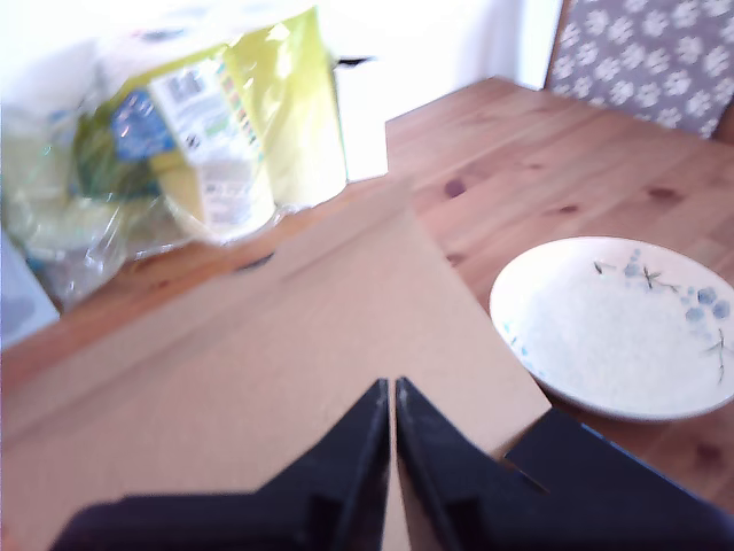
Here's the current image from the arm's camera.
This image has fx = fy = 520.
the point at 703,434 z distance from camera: 36.1 centimetres
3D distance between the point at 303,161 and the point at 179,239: 16.3 centimetres
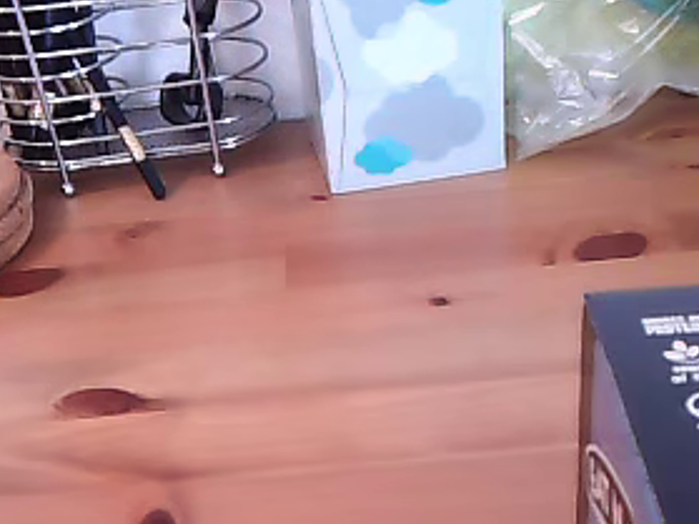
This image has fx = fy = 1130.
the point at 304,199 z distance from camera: 68.1 centimetres
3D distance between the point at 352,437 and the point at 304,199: 26.6 centimetres
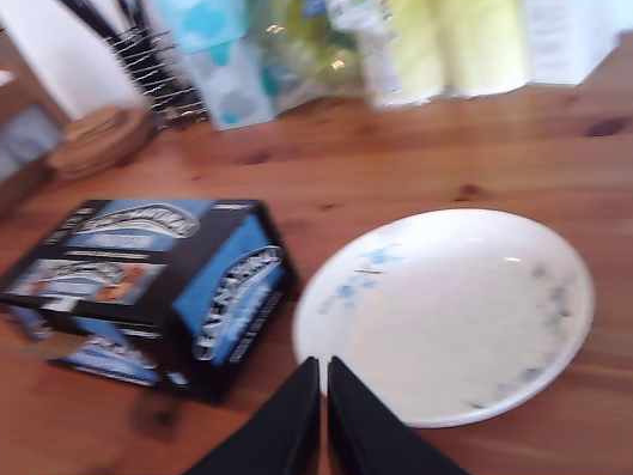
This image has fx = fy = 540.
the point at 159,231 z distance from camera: 45.3 centimetres
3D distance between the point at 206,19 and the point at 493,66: 37.8 centimetres
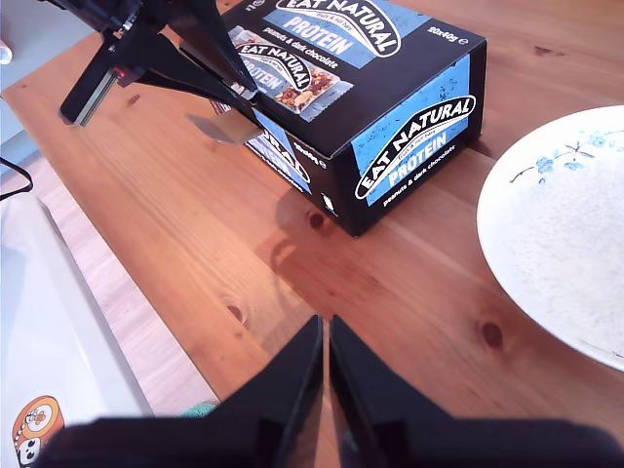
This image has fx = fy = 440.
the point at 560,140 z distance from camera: 31.3 centimetres
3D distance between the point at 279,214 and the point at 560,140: 22.0 centimetres
